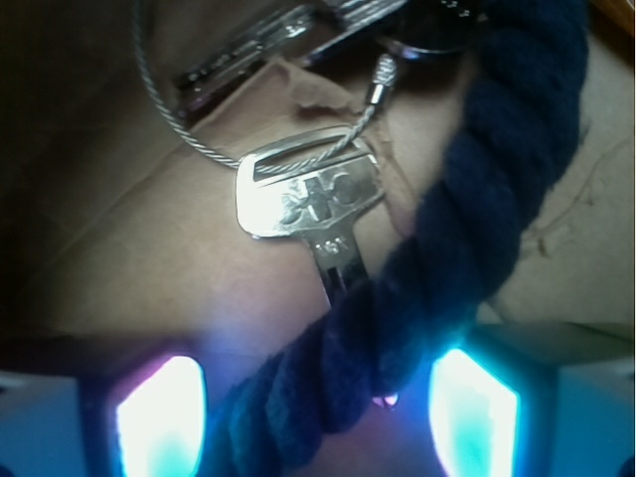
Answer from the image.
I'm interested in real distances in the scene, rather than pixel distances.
How far from the spot at pixel 339,256 is the spot at pixel 586,195?
0.053 m
In three-dimensional space, how far apart are the silver key near 313,199 and the spot at pixel 418,113?
0.027 m
